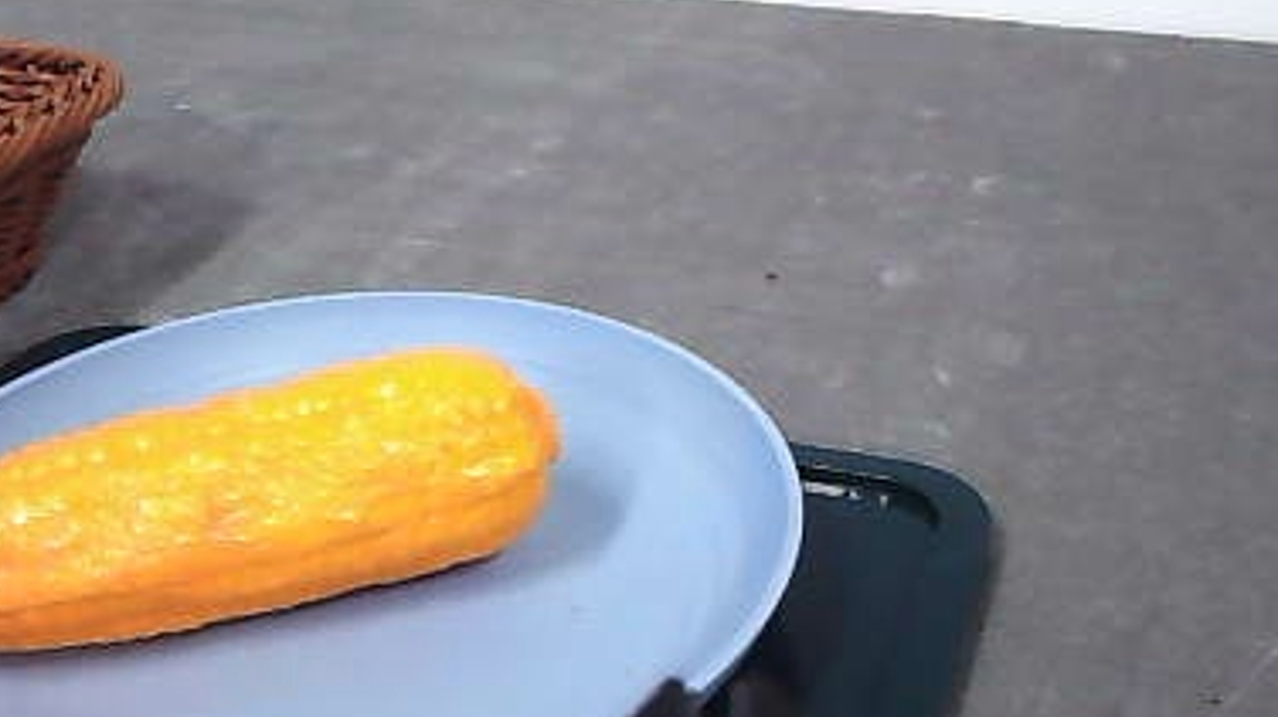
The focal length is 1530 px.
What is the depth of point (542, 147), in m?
0.57
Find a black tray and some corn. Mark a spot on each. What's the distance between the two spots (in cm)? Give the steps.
Black tray: pixel (865, 640), depth ≈ 32.7 cm
Corn: pixel (351, 477), depth ≈ 30.8 cm
Difference in the image plane ≈ 11.1 cm
Depth difference = 32.7 - 30.8 = 1.9 cm
Total distance = √(difference in the image plane² + depth difference²) = √(11.1² + 1.9²) = 11.3 cm
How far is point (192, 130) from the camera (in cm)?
58.4
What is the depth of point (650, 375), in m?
0.38
